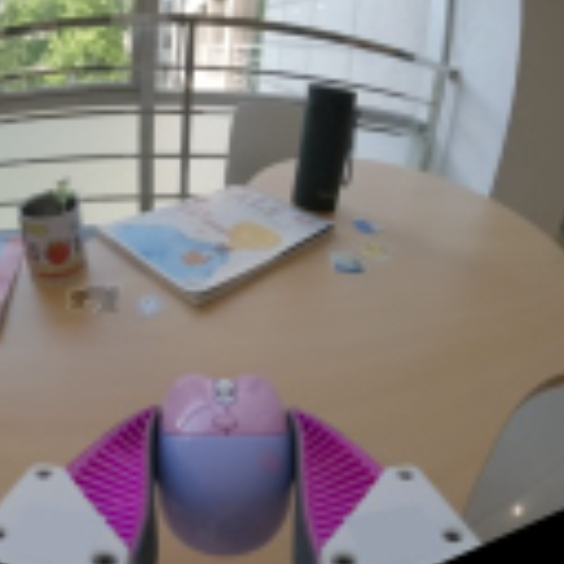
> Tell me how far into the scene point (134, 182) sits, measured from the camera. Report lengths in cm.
169.5
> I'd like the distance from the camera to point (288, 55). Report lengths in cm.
162.1
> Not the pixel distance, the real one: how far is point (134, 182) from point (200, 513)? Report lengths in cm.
180.8
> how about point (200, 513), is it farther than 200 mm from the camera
nope
